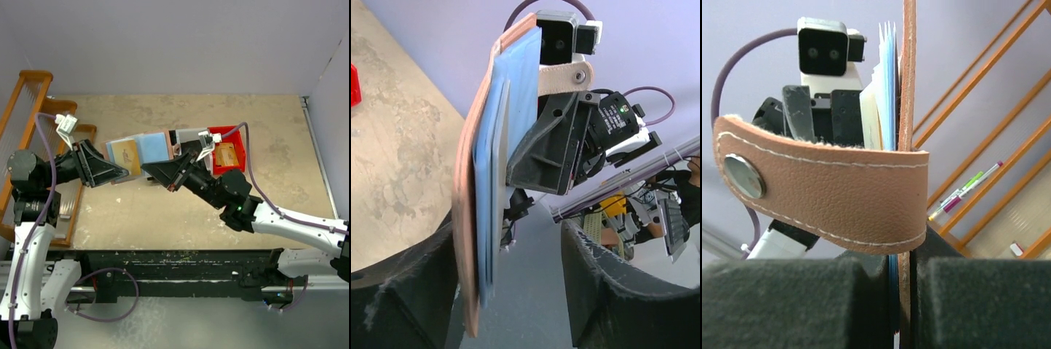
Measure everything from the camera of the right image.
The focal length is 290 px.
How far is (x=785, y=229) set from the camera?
1.117ft

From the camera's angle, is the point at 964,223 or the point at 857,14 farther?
the point at 964,223

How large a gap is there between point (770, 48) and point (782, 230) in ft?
1.358

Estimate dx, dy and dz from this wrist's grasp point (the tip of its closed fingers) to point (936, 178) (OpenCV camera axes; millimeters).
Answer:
(126, -7, 510)

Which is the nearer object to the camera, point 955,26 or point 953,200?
point 953,200

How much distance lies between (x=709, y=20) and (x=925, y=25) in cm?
41.1

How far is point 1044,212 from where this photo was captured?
0.532 meters

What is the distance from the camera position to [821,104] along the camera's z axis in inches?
9.96

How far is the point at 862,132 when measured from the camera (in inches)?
9.63

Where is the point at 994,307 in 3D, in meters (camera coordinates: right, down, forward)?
(0.013, 0.015, 0.030)

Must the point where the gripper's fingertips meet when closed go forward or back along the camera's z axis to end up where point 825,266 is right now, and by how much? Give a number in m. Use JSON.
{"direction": "back", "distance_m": 0.114}

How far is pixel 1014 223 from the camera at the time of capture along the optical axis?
0.580 m

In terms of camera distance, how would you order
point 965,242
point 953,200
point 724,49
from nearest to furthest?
point 953,200
point 724,49
point 965,242

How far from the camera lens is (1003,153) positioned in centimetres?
57.4

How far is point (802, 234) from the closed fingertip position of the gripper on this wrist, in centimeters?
22.7

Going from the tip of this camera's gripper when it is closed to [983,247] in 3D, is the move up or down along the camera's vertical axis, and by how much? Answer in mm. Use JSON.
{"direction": "down", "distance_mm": 145}

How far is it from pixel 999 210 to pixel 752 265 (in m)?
0.675

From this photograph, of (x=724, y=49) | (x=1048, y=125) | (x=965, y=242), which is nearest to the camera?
(x=1048, y=125)

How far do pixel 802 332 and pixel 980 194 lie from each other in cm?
48.8

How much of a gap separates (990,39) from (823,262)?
2.279ft

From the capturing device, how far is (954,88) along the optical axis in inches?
22.09

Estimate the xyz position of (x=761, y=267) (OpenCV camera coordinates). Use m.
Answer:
(-0.014, 0.011, 0.035)

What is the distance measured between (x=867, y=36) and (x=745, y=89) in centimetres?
27.2

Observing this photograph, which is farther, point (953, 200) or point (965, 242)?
point (965, 242)

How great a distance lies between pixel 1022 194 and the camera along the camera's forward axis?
2.002 ft

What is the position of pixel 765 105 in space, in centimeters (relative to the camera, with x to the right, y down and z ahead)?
(-11.6, -7.2, 30.9)

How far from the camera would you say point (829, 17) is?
56.0 cm
